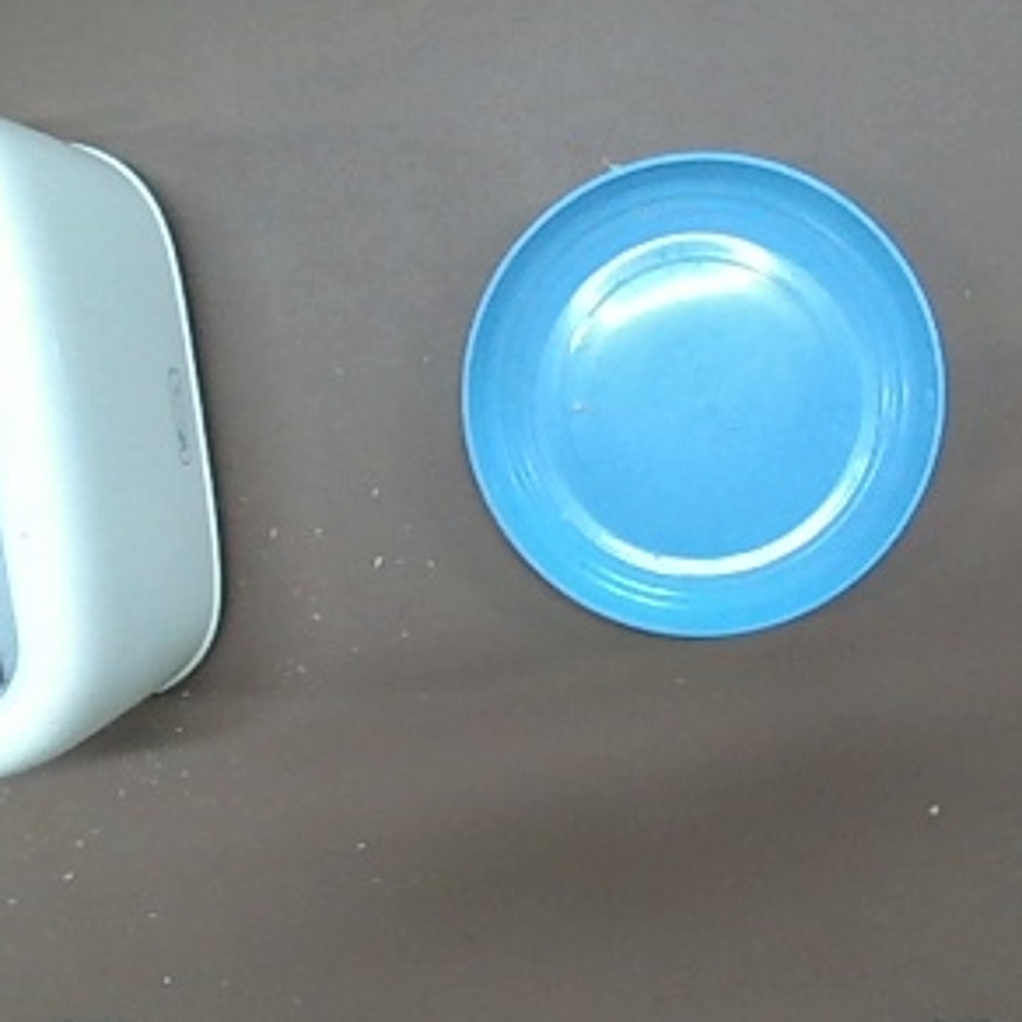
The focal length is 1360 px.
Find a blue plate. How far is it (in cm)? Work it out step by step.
Pixel: (705, 351)
Edge pixels: (705, 155), (705, 635)
Size in pixels = 635 - 155 = 480 px
Physical size ≈ 19.6 cm
Depth = focal length * physical size / size in pixels = 1360 * 19.6 / 480 = 55.5 cm
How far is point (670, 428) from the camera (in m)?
0.576
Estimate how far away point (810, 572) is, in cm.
57.3
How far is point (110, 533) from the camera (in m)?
0.449
